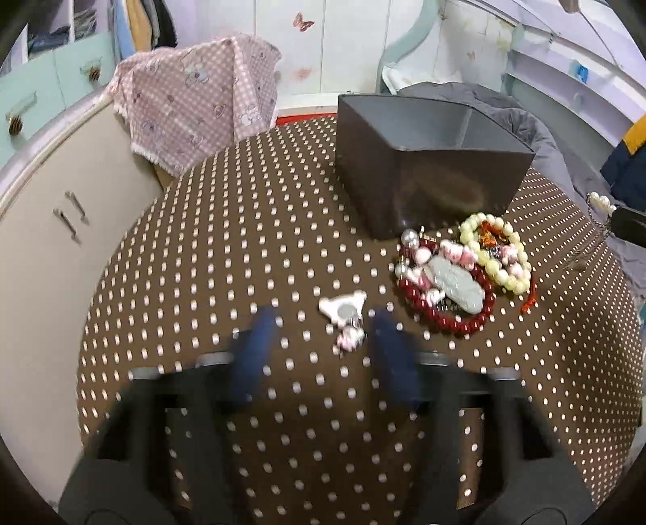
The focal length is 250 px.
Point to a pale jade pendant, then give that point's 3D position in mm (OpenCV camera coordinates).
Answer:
[458,285], at (75, 20, 123)

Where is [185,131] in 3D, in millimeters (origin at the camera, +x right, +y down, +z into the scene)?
(-500, -425, 725)

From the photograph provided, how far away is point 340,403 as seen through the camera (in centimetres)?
9.8

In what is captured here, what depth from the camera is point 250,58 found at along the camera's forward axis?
74.4 cm

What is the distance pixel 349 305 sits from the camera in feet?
0.42

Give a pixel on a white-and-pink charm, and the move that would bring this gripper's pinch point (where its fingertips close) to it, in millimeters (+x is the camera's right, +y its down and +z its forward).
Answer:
(345, 315), offset (11, -1, -6)

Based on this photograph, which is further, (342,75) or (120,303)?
(342,75)

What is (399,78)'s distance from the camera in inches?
47.30

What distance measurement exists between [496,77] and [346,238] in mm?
2223

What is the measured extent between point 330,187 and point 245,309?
0.12 meters

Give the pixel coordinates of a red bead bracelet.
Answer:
(442, 318)

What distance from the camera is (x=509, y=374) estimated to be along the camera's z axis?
60mm

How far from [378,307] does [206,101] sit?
0.87m

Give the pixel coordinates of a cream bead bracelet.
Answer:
[499,259]

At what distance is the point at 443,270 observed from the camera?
0.416ft

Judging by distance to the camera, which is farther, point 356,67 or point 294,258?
point 356,67

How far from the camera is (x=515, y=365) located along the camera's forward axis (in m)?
0.10

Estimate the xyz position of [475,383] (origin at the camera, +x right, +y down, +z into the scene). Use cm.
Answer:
(4.9, 4.3, 6.1)

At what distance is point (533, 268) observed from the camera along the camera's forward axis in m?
0.15

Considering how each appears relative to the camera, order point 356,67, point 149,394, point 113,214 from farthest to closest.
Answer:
point 356,67 → point 113,214 → point 149,394

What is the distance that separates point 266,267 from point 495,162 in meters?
0.16
